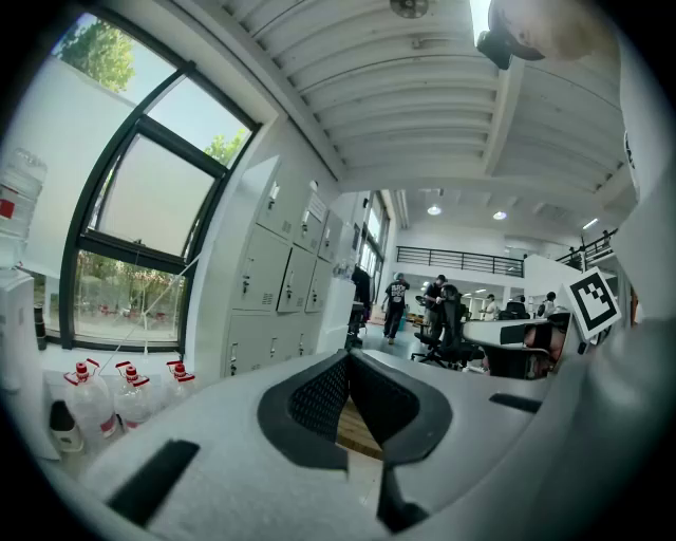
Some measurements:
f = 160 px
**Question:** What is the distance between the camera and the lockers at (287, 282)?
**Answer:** About 39.6 inches.

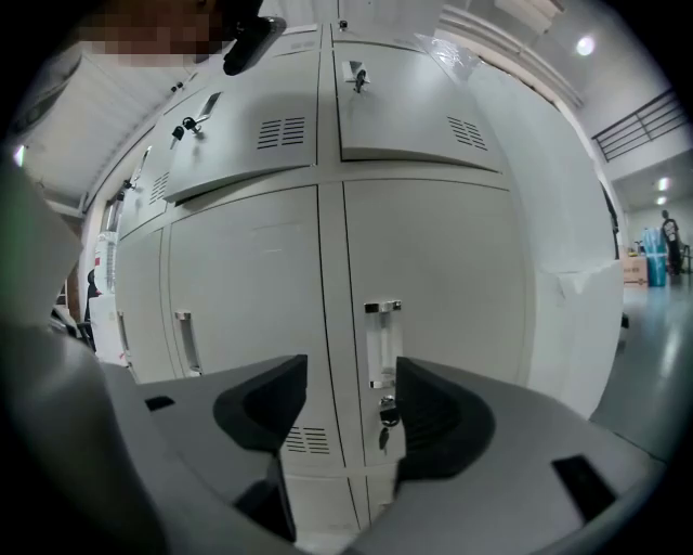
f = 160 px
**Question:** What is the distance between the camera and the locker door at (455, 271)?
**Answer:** About 7.0 inches.

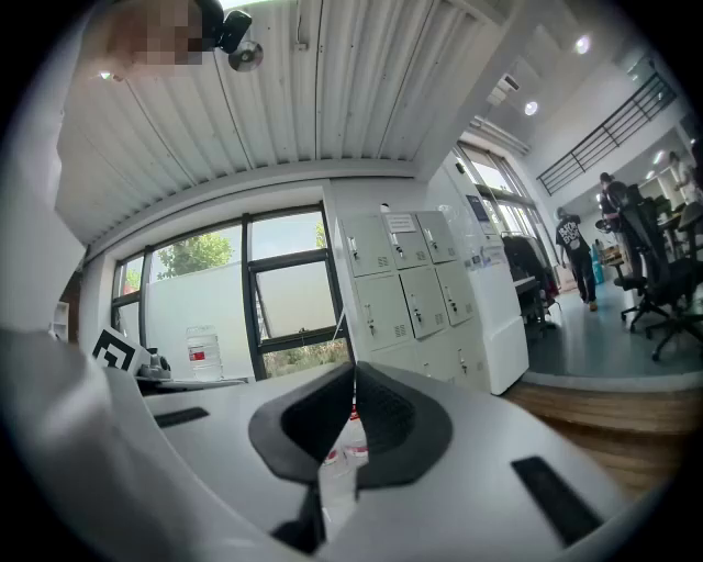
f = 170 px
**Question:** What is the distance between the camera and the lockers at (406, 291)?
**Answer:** About 40.1 inches.

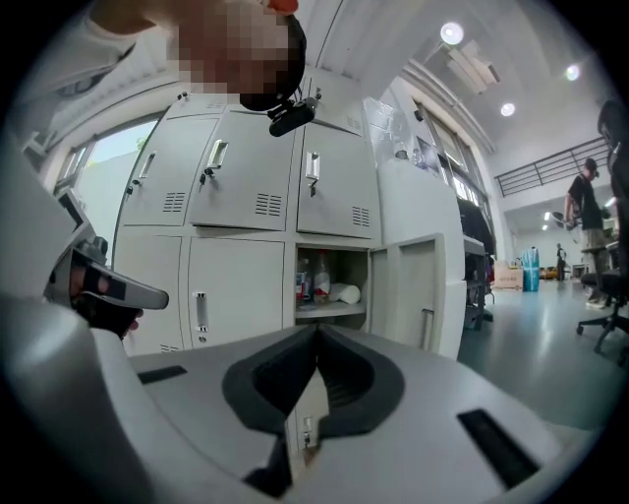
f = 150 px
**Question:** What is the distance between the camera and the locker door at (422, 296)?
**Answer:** About 11.0 inches.

